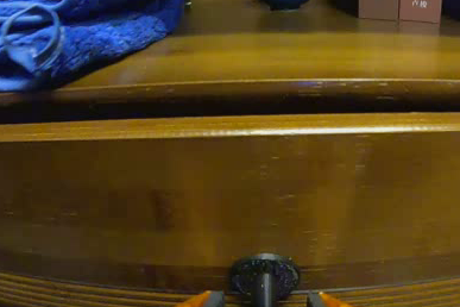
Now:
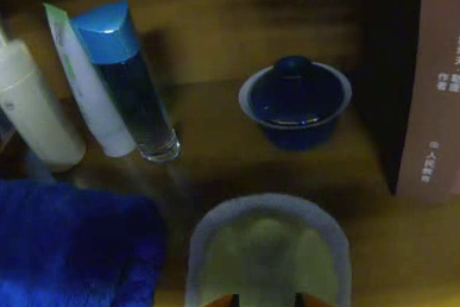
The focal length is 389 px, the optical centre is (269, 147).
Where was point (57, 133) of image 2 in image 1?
out of view
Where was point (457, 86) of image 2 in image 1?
out of view
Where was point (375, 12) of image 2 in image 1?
out of view
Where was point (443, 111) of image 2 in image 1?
out of view
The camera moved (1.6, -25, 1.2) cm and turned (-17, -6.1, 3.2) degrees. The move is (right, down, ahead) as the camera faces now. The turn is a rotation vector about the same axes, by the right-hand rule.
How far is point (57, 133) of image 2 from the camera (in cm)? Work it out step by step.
Same point in image 1: out of view, so can't triangulate
Depth ≈ 27.4 cm
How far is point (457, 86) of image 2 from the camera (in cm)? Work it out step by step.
Same point in image 1: out of view, so can't triangulate
Depth ≈ 16.5 cm
